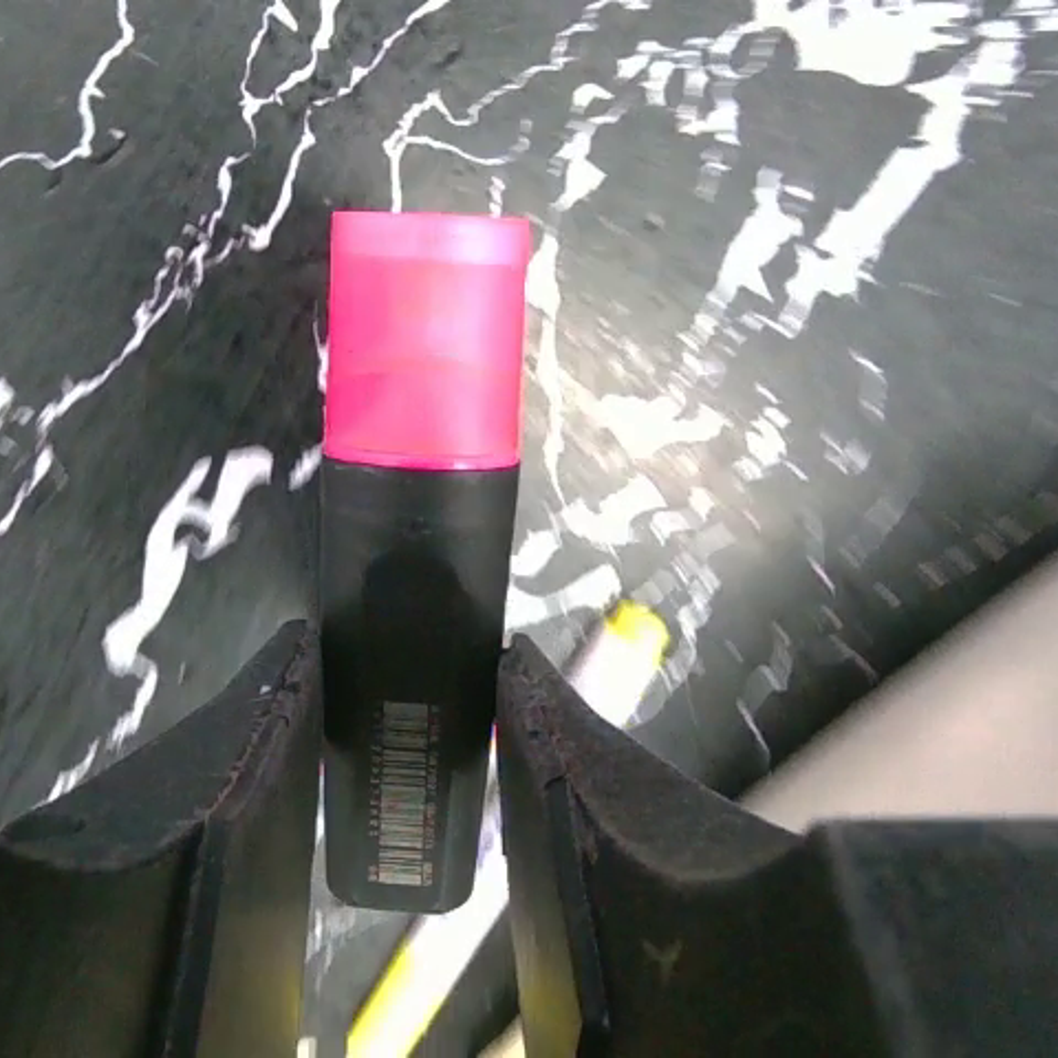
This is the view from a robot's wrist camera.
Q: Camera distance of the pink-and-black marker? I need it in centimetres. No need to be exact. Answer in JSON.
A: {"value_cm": 12}
